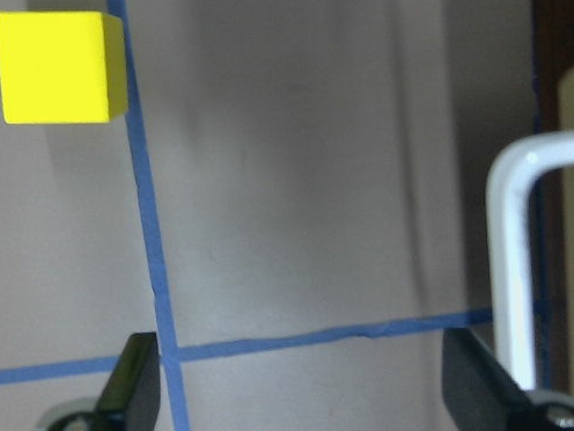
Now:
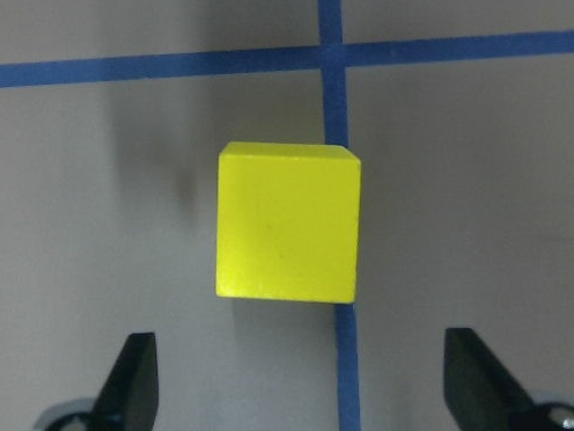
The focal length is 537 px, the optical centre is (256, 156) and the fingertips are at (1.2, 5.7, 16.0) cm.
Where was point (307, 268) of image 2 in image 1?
[68, 97]
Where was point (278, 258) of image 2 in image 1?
[45, 91]
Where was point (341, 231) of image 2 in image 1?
[90, 67]
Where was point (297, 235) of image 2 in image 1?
[58, 73]
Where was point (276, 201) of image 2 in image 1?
[39, 47]
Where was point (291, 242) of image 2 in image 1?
[54, 78]
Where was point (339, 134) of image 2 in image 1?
[118, 11]
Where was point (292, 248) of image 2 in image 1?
[55, 83]
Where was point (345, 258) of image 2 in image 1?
[95, 88]
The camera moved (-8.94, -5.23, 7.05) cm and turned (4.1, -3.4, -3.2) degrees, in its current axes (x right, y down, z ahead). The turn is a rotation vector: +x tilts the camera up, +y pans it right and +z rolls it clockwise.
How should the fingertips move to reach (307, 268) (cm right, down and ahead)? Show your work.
Match in image 1: (68, 97)
Lens distortion: small
Corrected for the turn = (68, 97) rotated by (-4.1, 3.4, 3.2) degrees = (106, 127)
Disparity in x = 106 - 307 = -201 px
Pixels from centre = 106 - 256 = -150 px
Depth = (focal length * move right - pixels from centre * move ahead) / disparity = (537 * (-8.94) - (-150) * 7.05) / (-201) = (-4800.78 - (-1057.5)) / (-201) = -3743.28 / (-201) = 18.6 cm
Right of the camera = (x - centre x) * depth / focal length = (307 - 256) * 18.6 / 537 = 1.8 cm
Down from the camera = (y - centre y) * depth / focal length = (268 - 156) * 18.6 / 537 = 3.9 cm
From the fingertips = (right, down, depth) - fingertips = (1.8, 3.9, 18.6) - (1.2, 5.7, 16.0) = (0.6, -1.8, 2.6) cm
Between the fingers? no
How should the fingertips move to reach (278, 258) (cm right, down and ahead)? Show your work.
Match in image 1: (45, 91)
Lens distortion: small
Corrected for the turn = (45, 91) rotated by (-4.1, 3.4, 3.2) degrees = (85, 120)
Disparity in x = 85 - 278 = -193 px
Pixels from centre = 85 - 256 = -171 px
Depth = (focal length * move right - pixels from centre * move ahead) / disparity = (537 * (-8.94) - (-171) * 7.05) / (-193) = (-4800.78 - (-1205.55)) / (-193) = -3595.23 / (-193) = 18.6 cm
Right of the camera = (x - centre x) * depth / focal length = (278 - 256) * 18.6 / 537 = 0.8 cm
Down from the camera = (y - centre y) * depth / focal length = (258 - 156) * 18.6 / 537 = 3.5 cm
From the fingertips = (right, down, depth) - fingertips = (0.8, 3.5, 18.6) - (1.2, 5.7, 16.0) = (-0.4, -2.2, 2.6) cm
Between the fingers? no
